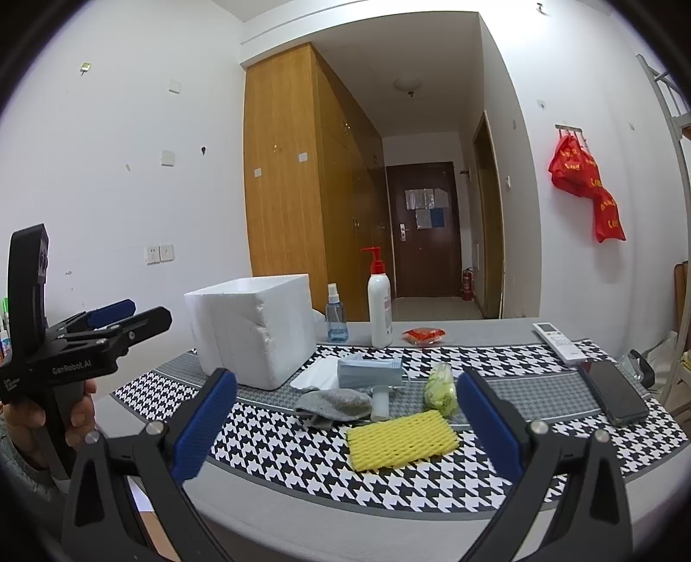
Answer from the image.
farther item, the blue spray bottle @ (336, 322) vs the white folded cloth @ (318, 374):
the blue spray bottle
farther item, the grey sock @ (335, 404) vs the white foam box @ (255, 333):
the white foam box
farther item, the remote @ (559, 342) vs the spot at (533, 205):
the spot at (533, 205)
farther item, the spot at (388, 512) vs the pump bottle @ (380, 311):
the pump bottle @ (380, 311)
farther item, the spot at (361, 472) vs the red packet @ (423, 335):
the red packet @ (423, 335)
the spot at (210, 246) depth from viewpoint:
143.3 centimeters
